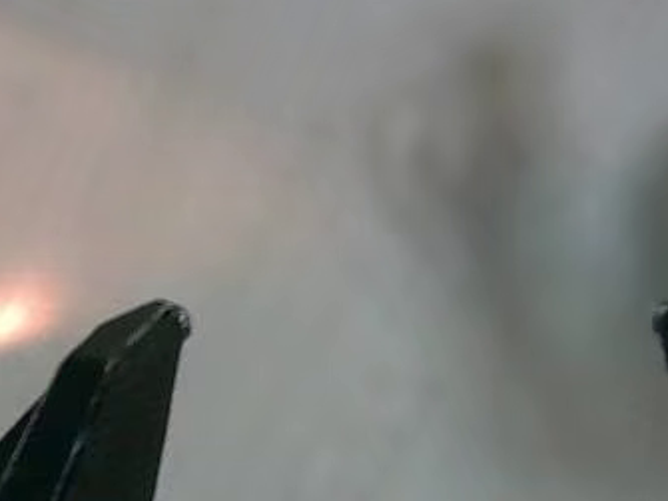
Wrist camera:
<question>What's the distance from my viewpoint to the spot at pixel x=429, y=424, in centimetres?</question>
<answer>61.6</answer>
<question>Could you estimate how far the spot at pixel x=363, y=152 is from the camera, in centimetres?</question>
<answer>64.9</answer>
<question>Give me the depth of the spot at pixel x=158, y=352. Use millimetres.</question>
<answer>109</answer>
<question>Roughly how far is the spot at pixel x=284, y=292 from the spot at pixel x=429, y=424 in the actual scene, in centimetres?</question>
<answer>15.6</answer>
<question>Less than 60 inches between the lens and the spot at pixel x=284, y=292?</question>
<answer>Yes.</answer>
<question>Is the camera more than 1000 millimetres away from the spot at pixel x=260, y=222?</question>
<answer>No.</answer>
